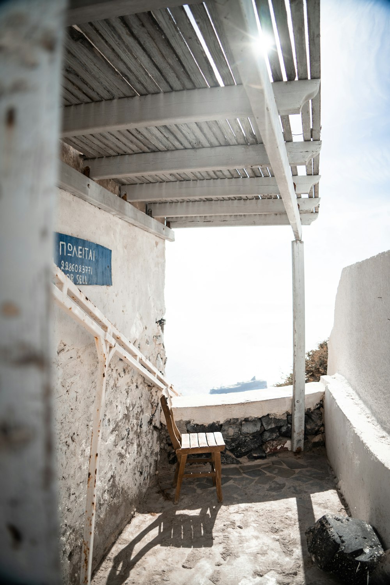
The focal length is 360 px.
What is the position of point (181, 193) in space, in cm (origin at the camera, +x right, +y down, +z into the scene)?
(-15, -110, 402)

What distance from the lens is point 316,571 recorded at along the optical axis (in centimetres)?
290

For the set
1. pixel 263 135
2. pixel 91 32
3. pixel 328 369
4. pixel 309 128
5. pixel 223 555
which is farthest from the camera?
pixel 328 369

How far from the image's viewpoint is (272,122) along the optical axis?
2.14 metres

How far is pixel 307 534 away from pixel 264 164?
318 centimetres

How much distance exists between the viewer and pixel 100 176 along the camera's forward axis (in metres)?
3.39

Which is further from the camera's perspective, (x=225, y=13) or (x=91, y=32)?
(x=91, y=32)

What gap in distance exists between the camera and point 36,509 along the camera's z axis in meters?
0.54

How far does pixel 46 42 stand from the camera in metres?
0.57

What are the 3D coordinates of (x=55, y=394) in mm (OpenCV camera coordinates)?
(-1027, 751, 2678)

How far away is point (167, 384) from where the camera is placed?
4.89 m

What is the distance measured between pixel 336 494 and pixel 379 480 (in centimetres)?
144

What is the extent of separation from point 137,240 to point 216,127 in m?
1.96

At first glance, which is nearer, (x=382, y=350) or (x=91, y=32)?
(x=91, y=32)

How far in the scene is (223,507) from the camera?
4000 millimetres

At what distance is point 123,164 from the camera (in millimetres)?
3350

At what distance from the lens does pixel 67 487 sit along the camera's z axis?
9.23ft

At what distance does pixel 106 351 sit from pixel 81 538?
1.49 m

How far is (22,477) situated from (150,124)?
90.7 inches

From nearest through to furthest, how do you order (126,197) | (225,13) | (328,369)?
(225,13) → (126,197) → (328,369)

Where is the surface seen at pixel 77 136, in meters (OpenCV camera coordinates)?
(-0.95, -1.26, 2.94)

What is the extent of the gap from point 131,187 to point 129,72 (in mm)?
2025

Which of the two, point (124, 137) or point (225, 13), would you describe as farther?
point (124, 137)
